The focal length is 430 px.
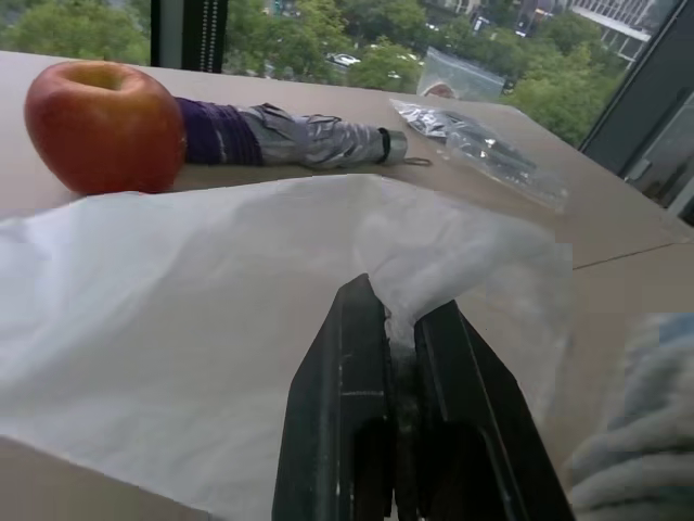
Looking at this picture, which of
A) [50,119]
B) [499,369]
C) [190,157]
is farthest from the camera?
[190,157]

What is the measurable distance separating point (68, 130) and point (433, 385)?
0.796 feet

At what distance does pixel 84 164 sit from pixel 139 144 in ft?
0.103

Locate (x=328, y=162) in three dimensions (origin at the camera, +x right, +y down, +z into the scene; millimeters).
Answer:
(-17, -84, 361)

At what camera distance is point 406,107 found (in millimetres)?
555

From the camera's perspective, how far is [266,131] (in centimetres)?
32.5

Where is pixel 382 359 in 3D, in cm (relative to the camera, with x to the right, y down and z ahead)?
(0.5, 1.5, 6.3)

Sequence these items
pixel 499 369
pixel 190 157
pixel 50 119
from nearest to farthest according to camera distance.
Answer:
1. pixel 499 369
2. pixel 50 119
3. pixel 190 157

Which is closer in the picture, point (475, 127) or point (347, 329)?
point (347, 329)

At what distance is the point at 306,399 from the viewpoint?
0.204ft

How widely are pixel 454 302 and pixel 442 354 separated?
0.046 ft

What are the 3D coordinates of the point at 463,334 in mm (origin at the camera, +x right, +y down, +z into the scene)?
(19, 12, 68)

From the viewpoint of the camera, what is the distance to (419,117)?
1.749ft

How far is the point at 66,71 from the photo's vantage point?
24.2cm

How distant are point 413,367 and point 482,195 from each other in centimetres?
39.6

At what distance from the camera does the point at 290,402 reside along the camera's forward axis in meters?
0.064

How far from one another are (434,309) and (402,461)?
25mm

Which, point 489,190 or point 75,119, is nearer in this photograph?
point 75,119

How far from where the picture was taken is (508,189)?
0.462 metres

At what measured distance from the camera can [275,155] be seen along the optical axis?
1.102 feet

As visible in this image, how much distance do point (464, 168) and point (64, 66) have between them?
37.6 cm

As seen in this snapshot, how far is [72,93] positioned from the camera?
22.1 centimetres

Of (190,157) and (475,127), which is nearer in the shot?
(190,157)
